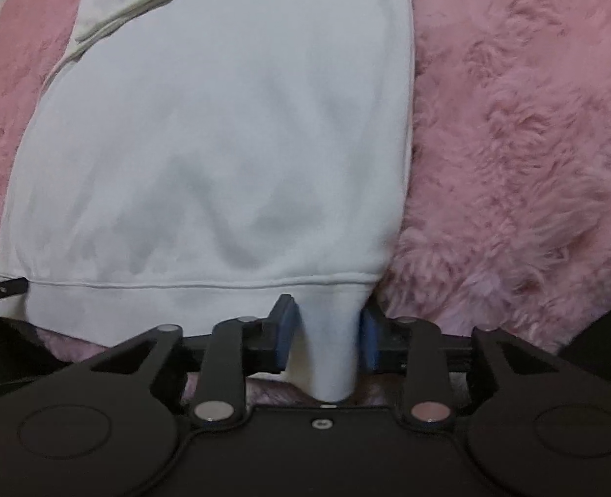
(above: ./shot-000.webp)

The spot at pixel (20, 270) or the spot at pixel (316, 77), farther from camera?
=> the spot at pixel (20, 270)
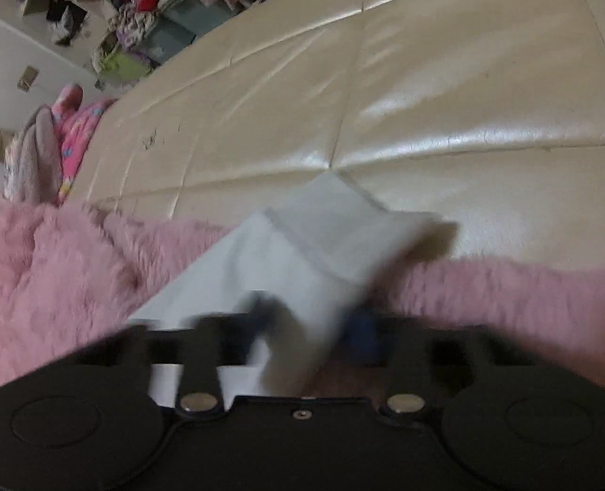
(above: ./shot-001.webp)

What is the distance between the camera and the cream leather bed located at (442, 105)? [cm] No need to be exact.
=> 17 cm
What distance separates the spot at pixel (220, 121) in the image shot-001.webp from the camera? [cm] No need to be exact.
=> 32 cm
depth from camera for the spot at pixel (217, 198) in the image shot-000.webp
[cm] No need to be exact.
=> 20 cm
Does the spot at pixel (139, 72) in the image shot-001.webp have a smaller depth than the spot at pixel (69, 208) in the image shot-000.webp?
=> no
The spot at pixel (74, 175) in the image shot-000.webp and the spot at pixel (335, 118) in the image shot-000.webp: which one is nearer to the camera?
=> the spot at pixel (335, 118) in the image shot-000.webp
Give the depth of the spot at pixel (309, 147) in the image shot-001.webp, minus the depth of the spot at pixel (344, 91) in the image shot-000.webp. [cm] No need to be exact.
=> 5 cm
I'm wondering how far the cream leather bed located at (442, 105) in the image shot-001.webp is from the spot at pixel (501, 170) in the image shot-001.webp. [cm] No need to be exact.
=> 5 cm
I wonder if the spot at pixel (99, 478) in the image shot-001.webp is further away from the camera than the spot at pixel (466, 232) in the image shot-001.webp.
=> no
